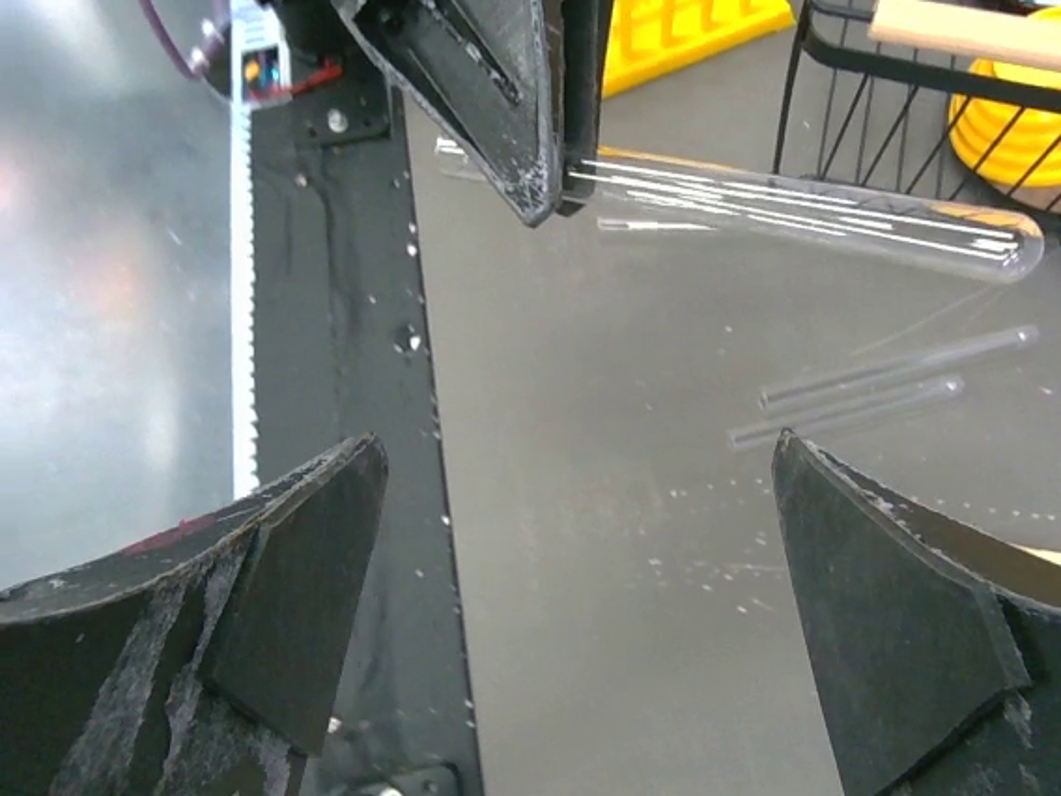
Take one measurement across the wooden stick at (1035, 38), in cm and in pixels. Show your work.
Physical span ≈ 1.9 cm
Edge pixels: (1031, 65), (1038, 19)
Apparent span = √((1038 - 1031)² + (65 - 19)²) = 47 px
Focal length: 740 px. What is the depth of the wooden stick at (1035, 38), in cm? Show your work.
Distance = focal length × physical span / apparent span = 740 × 1.9 / 47 = 29.9 cm
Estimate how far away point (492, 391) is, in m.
0.464
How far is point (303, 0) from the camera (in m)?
0.494
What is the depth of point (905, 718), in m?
0.089
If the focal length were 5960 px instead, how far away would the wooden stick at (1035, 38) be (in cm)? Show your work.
Distance = focal length × physical span / apparent span = 5960 × 1.9 / 47 = 240.9 cm
